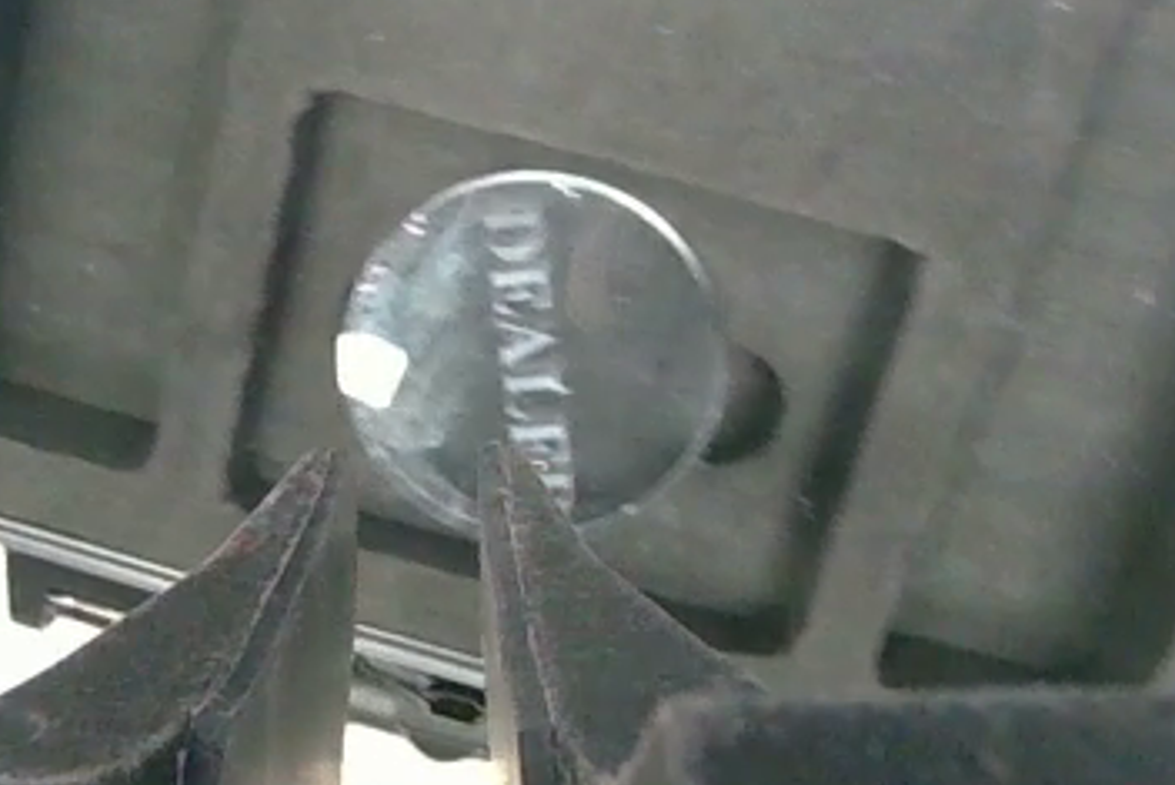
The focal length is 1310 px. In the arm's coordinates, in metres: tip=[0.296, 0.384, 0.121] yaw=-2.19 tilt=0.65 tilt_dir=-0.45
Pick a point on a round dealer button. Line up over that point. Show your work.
Round dealer button: pixel (535, 315)
Spot straight below the gripper: (475, 357)
Gap right in the picture ~ 0.009 m
Gap up in the picture ~ 0.006 m
Picture right, in the arm's axes = (cos(yaw), sin(yaw)) = (cos(-2.19), sin(-2.19)) = (-0.580, -0.814)
Picture up, in the arm's axes = (-sin(yaw), cos(yaw)) = (0.814, -0.580)
Move = gap right * picture right + gap up * picture up = 0.009 * (-0.580, -0.814) + 0.006 * (0.814, -0.580) = (0.000, -0.011) m
Target = tip + move = (0.296, 0.384) + (0.000, -0.011) = (0.296, 0.373) m
Length of the move = sqrt(0.000**2 + (-0.011)**2) = 0.011 m
Lined up to begin with (within 0.02 m)? 0.011 < 0.02, so yes
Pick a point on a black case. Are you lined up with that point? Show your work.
Black case: pixel (1113, 248)
Spot straight below the gripper: (475, 357)
Gap right in the picture ~ 0.097 m
Gap up in the picture ~ 0.014 m
Picture right, in the arm's axes = (cos(yaw), sin(yaw)) = (cos(-2.19), sin(-2.19)) = (-0.580, -0.814)
Picture up, in the arm's axes = (-sin(yaw), cos(yaw)) = (0.814, -0.580)
Move = gap right * picture right + gap up * picture up = 0.097 * (-0.580, -0.814) + 0.014 * (0.814, -0.580) = (-0.045, -0.087) m
Target = tip + move = (0.296, 0.384) + (-0.045, -0.087) = (0.251, 0.297) m
Length of the move = sqrt((-0.045)**2 + (-0.087)**2) = 0.098 m
Lined up (within 0.02 m)? 0.098 >= 0.02, so no
